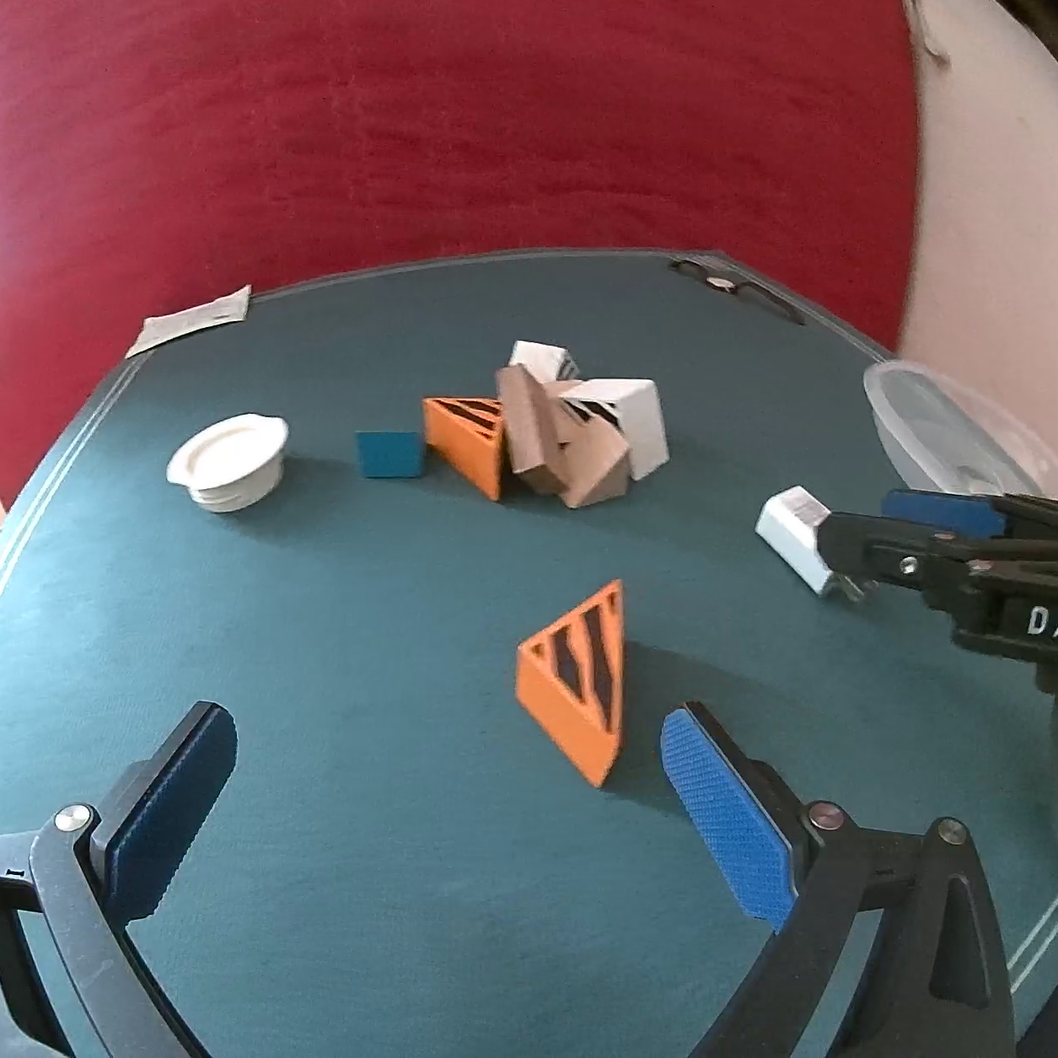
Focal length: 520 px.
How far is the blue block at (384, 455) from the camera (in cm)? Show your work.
Actual size ≈ 3.2 cm
Endpoints: (356, 455), (425, 455)
Apparent size = 425 - 356 = 69 px
Distance = focal length * actual size / apparent size = 520 * 3.2 / 69 = 24.1 cm
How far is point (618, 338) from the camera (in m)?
0.348
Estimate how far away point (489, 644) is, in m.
0.175
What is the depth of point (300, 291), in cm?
51.5
